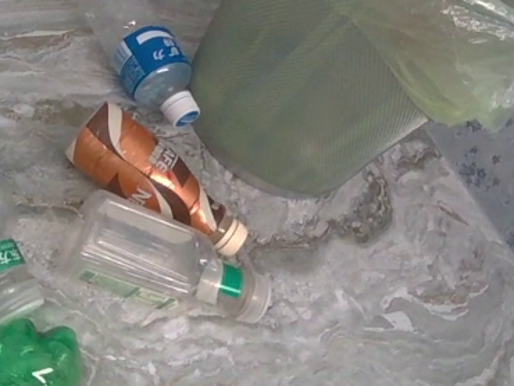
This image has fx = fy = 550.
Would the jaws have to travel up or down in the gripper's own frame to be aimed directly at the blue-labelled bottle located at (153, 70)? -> down
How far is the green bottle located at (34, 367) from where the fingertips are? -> approx. 274 mm
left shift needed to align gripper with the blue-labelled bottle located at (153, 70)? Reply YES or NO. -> YES
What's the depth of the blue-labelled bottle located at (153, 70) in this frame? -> approx. 489 mm
